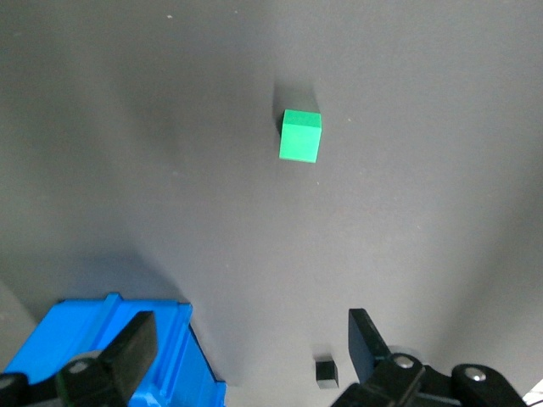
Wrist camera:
Robot, how far forward along the gripper's pointing direction is the green cube located at (302, 126) from your fingertips?
A) 0.27 metres
B) 0.14 metres

B

Where's the green cube located at (302, 126) relative to the claw, left or right?
A) left
B) right

B

